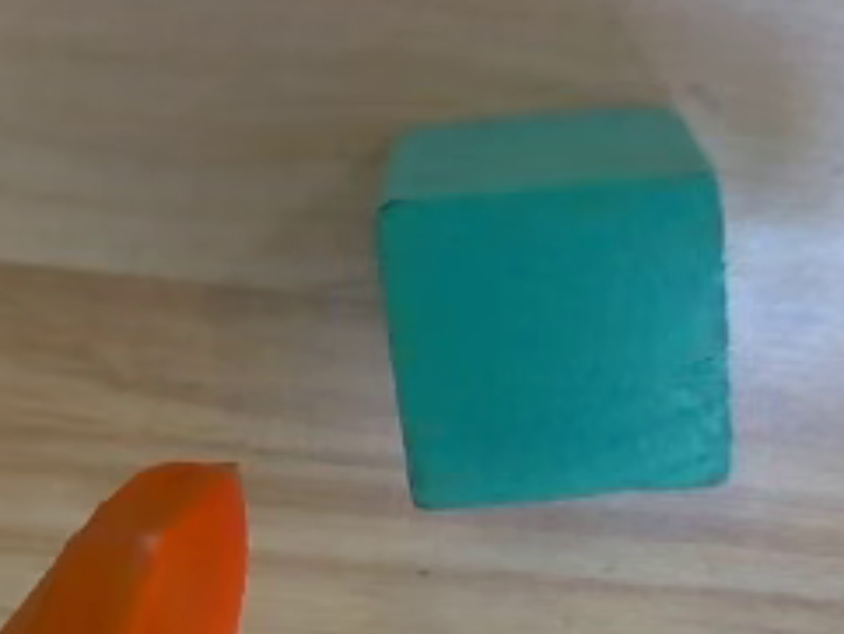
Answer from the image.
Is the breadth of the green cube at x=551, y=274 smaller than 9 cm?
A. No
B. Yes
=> B
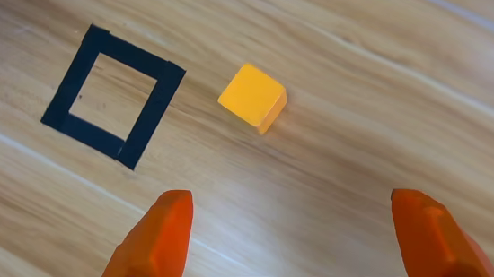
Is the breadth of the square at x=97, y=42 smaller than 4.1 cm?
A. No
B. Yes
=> A
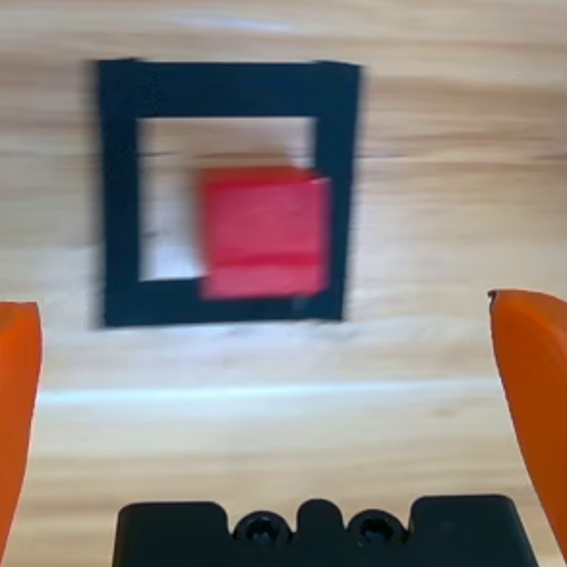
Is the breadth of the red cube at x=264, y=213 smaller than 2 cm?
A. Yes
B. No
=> B
